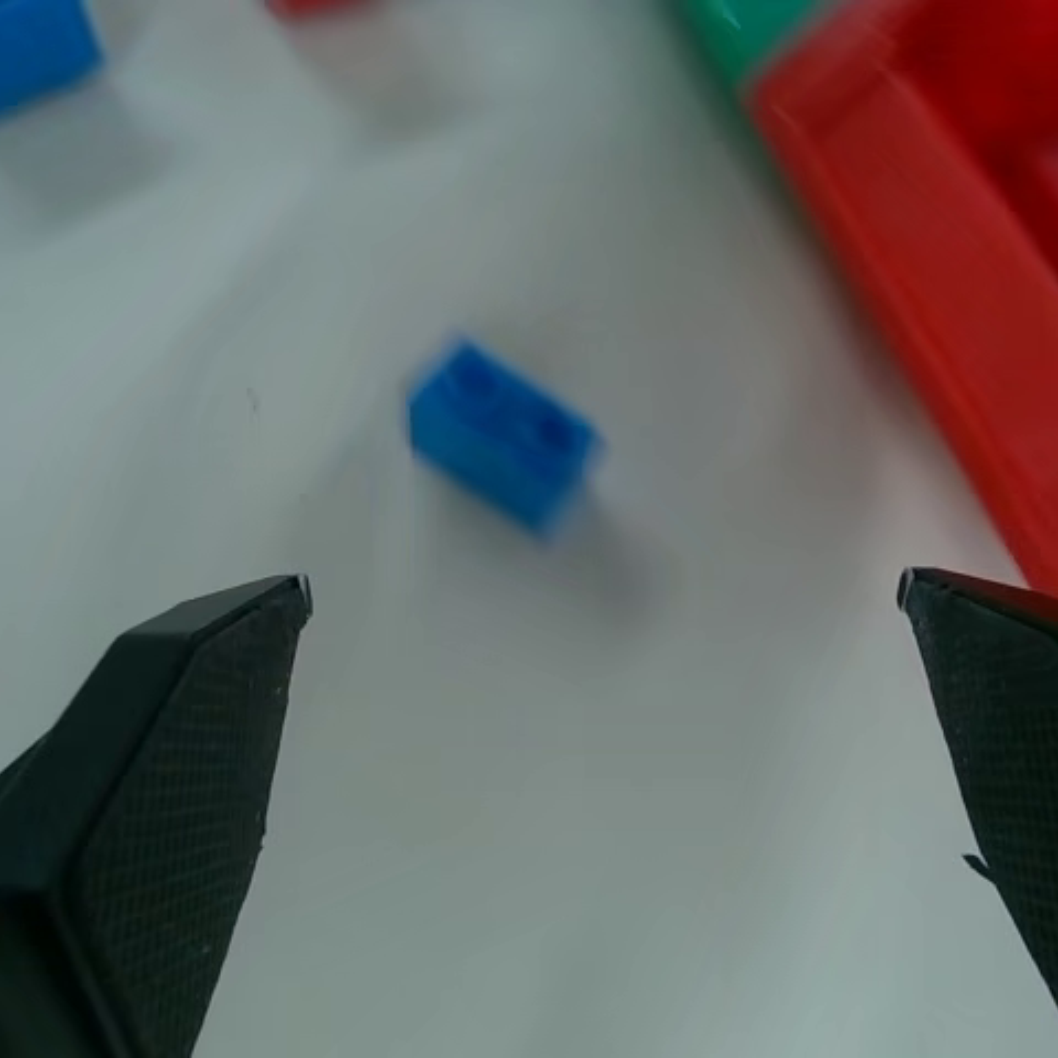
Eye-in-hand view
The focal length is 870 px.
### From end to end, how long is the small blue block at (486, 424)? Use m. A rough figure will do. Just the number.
0.03

